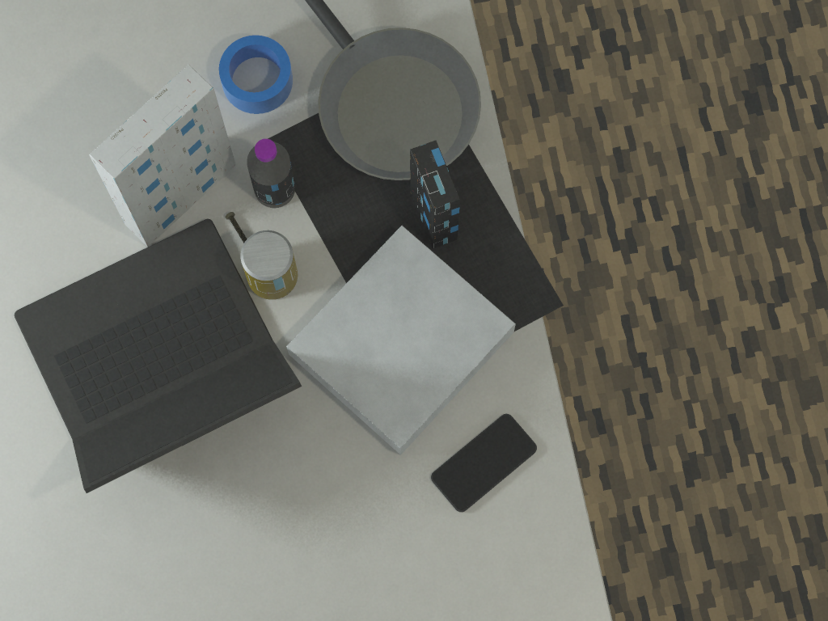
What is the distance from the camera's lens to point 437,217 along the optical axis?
8.239 feet

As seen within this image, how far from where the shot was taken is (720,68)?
3619 millimetres

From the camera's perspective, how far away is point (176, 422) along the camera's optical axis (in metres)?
2.462

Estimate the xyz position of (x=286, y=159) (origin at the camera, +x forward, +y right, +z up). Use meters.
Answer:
(2.549, -0.180, 0.213)

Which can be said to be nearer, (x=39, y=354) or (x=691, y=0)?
(x=39, y=354)

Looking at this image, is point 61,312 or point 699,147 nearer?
point 61,312

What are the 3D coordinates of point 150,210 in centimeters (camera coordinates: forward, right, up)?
(254.5, -37.1, 14.1)

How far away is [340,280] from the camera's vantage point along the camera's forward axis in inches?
103.78

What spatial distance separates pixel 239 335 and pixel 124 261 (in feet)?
0.669

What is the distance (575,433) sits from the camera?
342.8 cm

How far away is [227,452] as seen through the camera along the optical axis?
2.571 m

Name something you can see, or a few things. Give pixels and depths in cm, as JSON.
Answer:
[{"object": "box", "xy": [401, 339], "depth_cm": 255.8}, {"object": "bottle", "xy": [271, 174], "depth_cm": 253.8}]

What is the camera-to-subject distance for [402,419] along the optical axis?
2.529m

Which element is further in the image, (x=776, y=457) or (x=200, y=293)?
(x=776, y=457)

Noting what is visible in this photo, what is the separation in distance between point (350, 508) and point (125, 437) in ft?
1.084

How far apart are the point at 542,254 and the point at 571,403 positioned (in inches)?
11.81

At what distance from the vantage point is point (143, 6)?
2.748 m

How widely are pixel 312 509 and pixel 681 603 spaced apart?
3.455 ft
